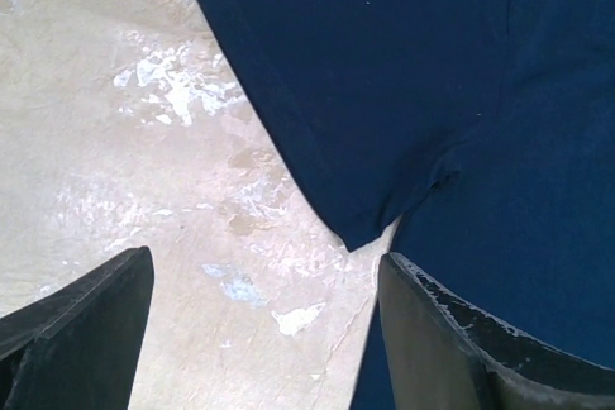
Query: sideways offset the T-shirt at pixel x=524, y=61 vs gripper
Round it.
Result: Estimate: 0.16 m to the right.
Query: Need the left-right offset of the sleeve wrt the fingertips. Round it.
Result: That's 0.05 m to the right.
Query: How much approach distance remains between the fingertips and the T-shirt? Round it.
Result: 0.20 m in the pointing direction.
Query: If the hand keeps moving straight where it points, how far until the fingertips are level with the sleeve? Round it.
Result: Looks like 0.21 m.
